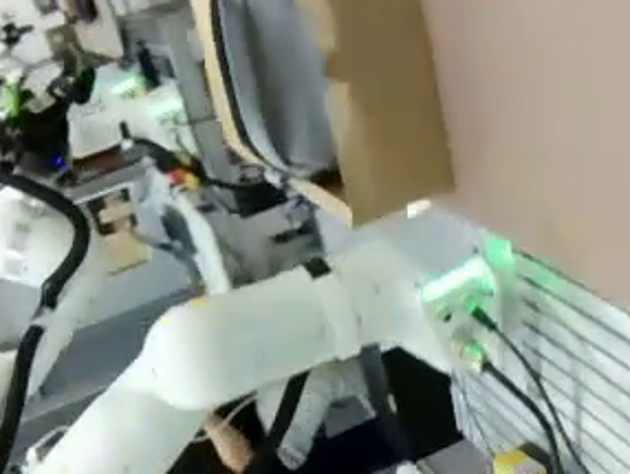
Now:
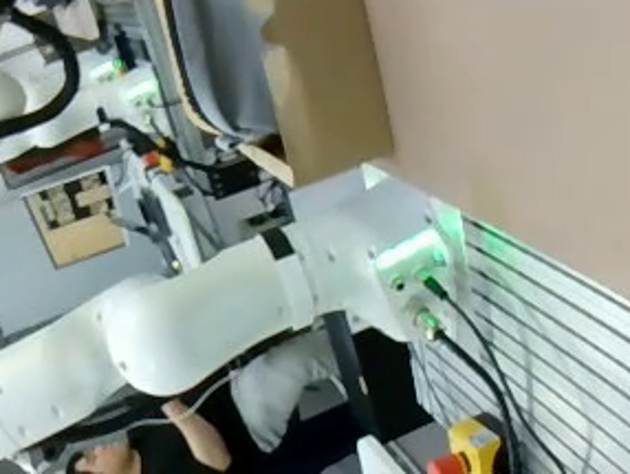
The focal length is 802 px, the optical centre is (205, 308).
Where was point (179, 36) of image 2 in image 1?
[230, 67]
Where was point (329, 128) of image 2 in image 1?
[389, 166]
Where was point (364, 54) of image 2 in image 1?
[426, 89]
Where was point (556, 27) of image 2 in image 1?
out of view
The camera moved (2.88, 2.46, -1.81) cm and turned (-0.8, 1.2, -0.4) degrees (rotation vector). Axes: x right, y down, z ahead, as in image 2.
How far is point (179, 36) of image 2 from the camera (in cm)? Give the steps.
In image 1: (230, 67)
Lens distortion: too large to triangulate
Depth by eye ~ 61.9 cm
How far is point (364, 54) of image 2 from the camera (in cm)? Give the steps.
In image 1: (426, 89)
Lens distortion: too large to triangulate
Depth by eye ~ 55.0 cm
